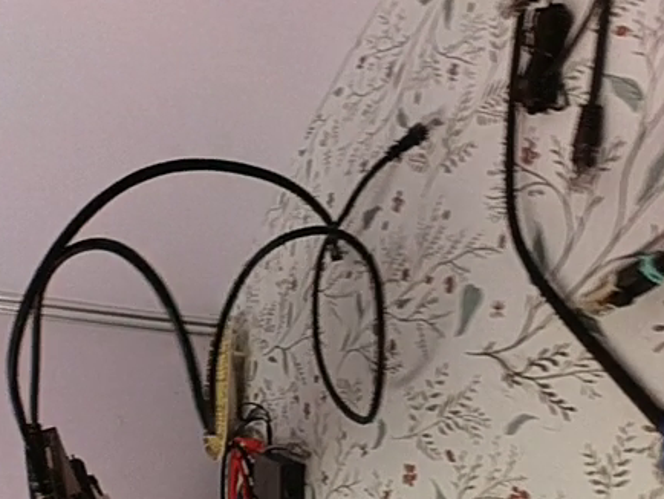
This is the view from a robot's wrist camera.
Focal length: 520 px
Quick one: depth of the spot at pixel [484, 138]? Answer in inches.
12.1 inches, roughly.
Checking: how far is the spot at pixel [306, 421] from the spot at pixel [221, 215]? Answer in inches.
About 14.5 inches apart.
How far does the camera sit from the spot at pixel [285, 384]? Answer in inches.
About 22.5 inches from the camera.
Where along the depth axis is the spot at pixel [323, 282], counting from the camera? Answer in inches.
The spot at pixel [323, 282] sits about 20.3 inches away.
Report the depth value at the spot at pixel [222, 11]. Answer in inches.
Depth: 19.2 inches.
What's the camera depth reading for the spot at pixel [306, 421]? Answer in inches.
Approximately 19.7 inches.
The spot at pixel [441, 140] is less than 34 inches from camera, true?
Yes.
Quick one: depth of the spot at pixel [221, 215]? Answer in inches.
Somewhere near 29.9 inches.
